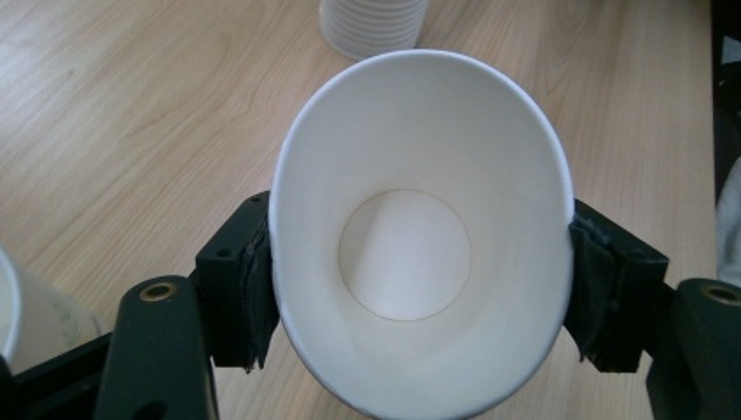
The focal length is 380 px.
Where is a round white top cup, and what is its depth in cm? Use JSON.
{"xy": [423, 196], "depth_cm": 14.7}
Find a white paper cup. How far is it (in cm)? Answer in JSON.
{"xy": [48, 324], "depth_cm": 11.2}
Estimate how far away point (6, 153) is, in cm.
20.2
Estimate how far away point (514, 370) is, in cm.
7.9
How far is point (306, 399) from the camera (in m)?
0.170
